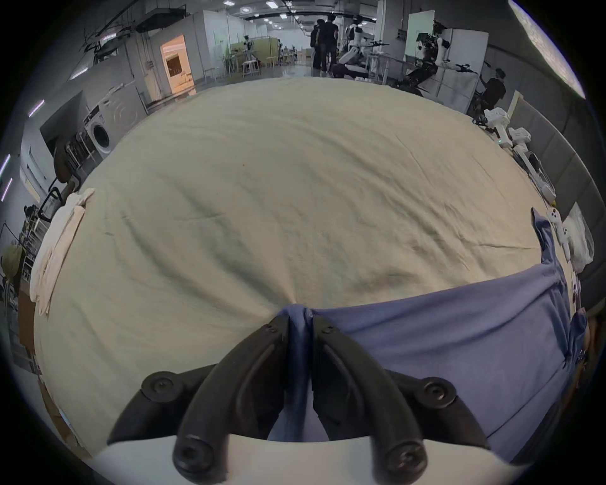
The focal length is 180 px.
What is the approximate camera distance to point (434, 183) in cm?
16.6

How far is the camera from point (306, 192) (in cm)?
15.2

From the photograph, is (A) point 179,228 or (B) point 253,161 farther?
(B) point 253,161

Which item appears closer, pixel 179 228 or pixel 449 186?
pixel 179 228

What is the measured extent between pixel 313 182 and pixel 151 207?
179 mm

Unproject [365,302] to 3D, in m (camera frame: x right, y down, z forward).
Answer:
(0.040, 0.039, 0.109)

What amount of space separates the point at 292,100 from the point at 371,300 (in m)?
0.396

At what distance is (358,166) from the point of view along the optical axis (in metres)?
0.173

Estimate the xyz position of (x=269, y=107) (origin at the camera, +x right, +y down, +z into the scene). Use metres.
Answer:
(-0.065, -0.262, 0.278)

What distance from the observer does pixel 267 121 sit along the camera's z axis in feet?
0.776

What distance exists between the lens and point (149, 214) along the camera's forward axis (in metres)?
0.144

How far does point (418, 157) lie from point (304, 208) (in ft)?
0.614

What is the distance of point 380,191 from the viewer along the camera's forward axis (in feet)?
0.496

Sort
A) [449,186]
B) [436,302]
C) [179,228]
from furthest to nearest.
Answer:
[449,186], [179,228], [436,302]

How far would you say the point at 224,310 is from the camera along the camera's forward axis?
0.102m

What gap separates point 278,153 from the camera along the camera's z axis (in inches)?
7.25

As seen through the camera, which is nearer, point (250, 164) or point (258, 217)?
point (258, 217)

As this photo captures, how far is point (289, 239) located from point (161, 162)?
252 mm

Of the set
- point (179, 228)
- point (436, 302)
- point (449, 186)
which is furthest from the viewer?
point (449, 186)

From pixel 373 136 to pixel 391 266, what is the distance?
199mm

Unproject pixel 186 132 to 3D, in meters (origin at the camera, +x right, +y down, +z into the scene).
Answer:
(-0.222, -0.210, 0.249)

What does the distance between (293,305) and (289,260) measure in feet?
0.104

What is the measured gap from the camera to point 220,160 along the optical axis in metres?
0.182
